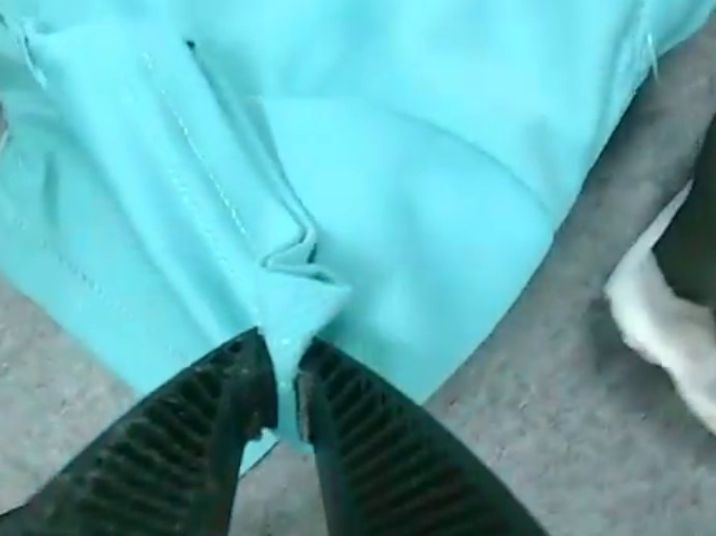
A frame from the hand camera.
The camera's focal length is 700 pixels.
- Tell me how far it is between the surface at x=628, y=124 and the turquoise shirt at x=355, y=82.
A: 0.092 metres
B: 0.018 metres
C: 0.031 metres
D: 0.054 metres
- A: 0.092 metres
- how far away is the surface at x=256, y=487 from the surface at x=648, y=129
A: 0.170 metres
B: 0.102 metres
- A: 0.170 metres
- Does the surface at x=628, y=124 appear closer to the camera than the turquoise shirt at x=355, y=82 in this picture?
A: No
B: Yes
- A: No
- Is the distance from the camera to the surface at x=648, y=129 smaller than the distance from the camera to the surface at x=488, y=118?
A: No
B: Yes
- A: No
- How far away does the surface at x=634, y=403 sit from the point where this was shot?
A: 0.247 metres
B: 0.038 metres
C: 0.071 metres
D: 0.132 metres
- A: 0.247 metres
